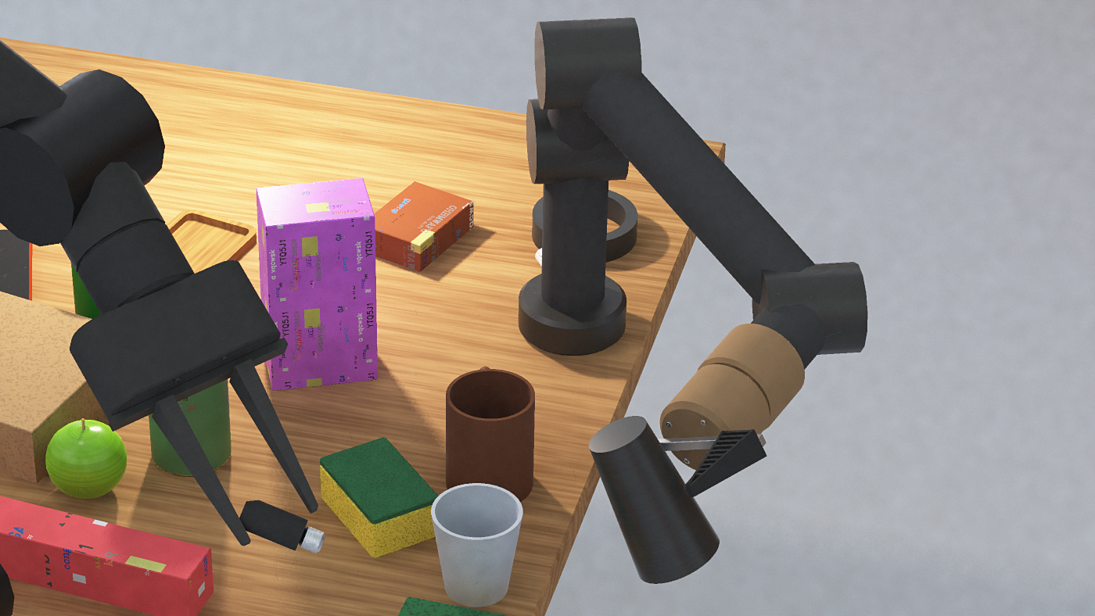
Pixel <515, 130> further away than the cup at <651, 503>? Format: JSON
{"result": true}
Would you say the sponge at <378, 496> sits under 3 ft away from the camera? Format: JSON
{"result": false}
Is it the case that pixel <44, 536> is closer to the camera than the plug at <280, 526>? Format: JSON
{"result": false}
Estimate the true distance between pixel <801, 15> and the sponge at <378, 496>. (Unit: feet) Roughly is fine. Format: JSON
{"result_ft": 9}
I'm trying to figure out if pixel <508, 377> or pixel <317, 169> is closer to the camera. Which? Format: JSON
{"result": "pixel <508, 377>"}
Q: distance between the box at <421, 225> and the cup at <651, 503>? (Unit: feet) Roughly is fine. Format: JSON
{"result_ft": 2}
